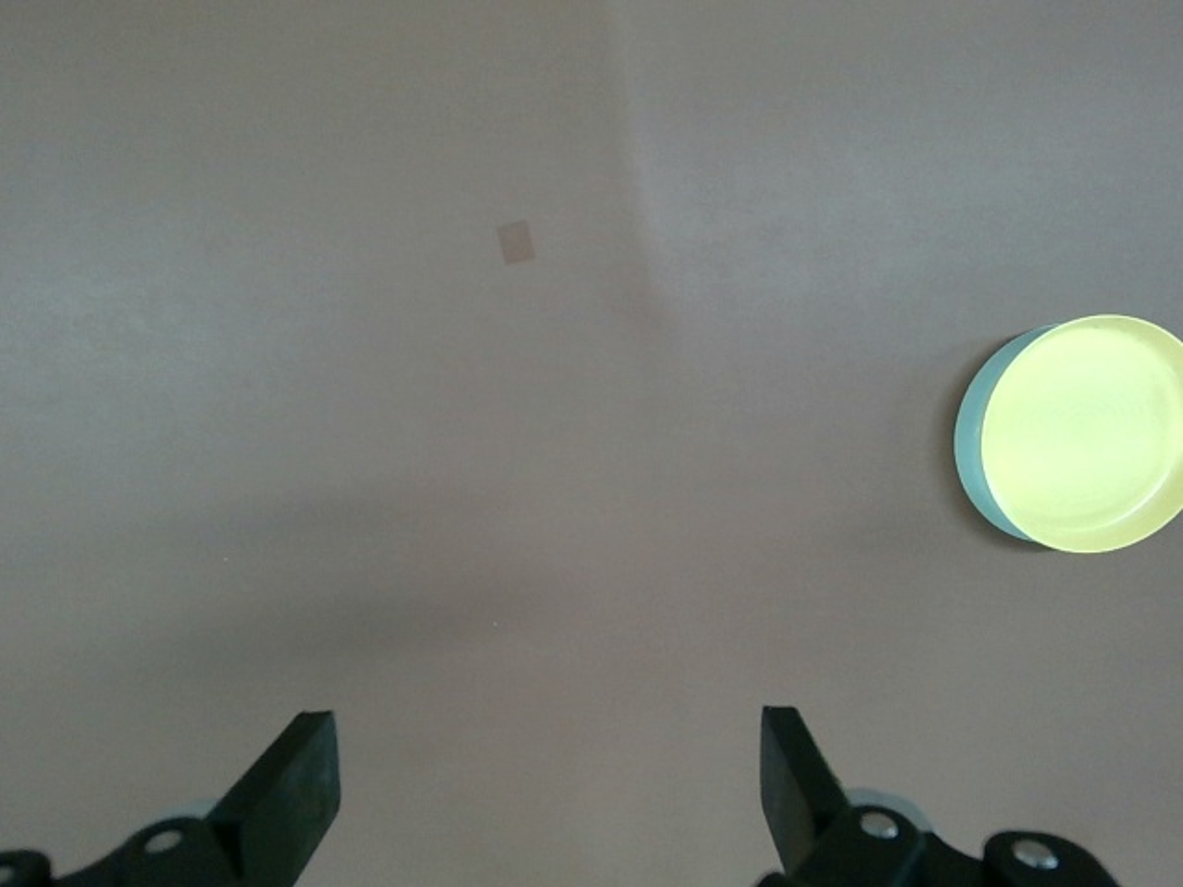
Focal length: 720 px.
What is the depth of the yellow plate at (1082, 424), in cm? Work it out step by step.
True size ≈ 18.7 cm
Opposite edges: (1082, 318), (1082, 551)
Apparent size = 551 − 318 = 233 px
Depth = focal length × true size ÷ apparent size = 720 × 18.7 ÷ 233 = 57.8 cm
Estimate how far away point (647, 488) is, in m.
0.579
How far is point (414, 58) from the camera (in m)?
0.528
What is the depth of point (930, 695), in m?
0.612
